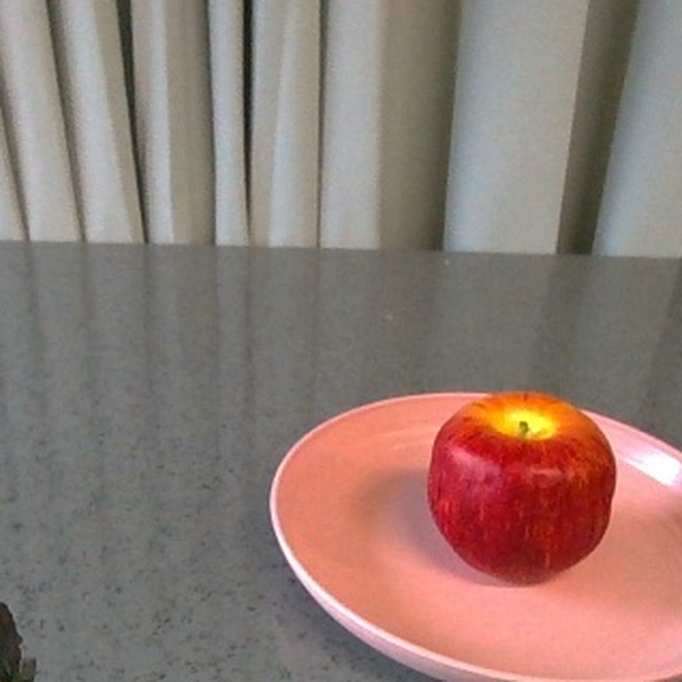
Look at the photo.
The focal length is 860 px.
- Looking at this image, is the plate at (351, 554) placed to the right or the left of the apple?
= left
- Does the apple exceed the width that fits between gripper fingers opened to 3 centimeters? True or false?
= True
